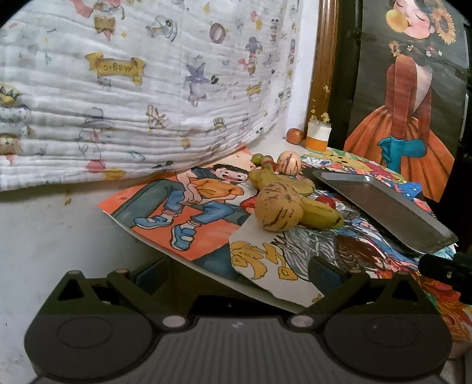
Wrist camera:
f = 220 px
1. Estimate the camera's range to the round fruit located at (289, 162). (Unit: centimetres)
41.2 centimetres.
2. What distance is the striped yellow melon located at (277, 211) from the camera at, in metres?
0.212 metres.
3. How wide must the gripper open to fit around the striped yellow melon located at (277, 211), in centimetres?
5.1 centimetres.
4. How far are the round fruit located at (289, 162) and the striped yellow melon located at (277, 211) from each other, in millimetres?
227 millimetres.
